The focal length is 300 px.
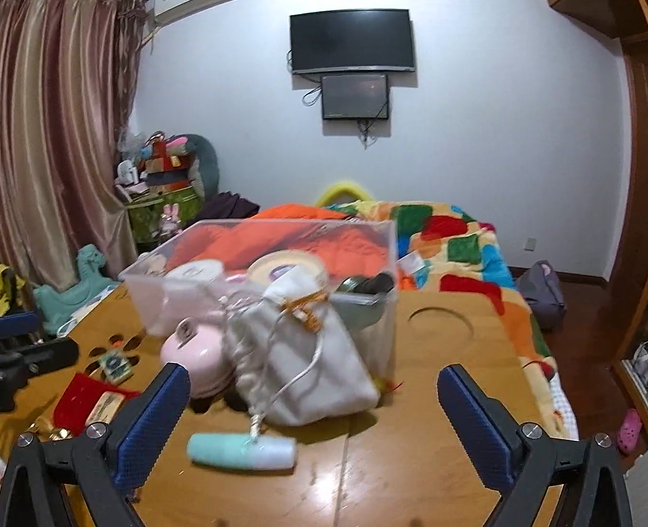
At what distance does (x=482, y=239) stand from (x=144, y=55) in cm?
259.6

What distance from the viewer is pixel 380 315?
195mm

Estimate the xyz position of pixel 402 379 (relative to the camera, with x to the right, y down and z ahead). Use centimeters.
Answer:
(6.5, 9.3, 22.3)

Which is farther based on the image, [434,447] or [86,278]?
[86,278]

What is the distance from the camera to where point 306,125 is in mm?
1712

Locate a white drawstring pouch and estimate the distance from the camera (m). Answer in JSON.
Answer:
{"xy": [303, 355], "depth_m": 0.174}

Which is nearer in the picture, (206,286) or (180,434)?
(180,434)

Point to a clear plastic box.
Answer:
(372,315)

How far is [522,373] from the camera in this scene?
21.3 cm

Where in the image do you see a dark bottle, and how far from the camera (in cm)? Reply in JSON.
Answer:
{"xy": [365, 285], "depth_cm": 19.9}

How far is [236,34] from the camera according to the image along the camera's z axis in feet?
4.925

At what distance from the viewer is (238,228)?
0.365 meters

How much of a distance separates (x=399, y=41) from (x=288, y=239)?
168.5 centimetres

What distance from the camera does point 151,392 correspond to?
7.4 centimetres

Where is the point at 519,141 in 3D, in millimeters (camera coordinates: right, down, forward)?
(1220, -784, 1450)

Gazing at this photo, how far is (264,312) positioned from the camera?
0.591ft

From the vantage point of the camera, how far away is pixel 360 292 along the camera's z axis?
203 millimetres

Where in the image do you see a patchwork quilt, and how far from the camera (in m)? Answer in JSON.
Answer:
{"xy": [457, 249], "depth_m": 0.737}

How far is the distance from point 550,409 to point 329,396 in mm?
309

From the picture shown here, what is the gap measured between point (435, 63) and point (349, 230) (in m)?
1.695

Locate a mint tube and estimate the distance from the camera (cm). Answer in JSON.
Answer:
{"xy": [243, 451], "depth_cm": 15.0}

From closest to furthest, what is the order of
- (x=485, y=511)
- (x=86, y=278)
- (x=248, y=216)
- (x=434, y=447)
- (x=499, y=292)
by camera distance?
1. (x=485, y=511)
2. (x=434, y=447)
3. (x=499, y=292)
4. (x=248, y=216)
5. (x=86, y=278)
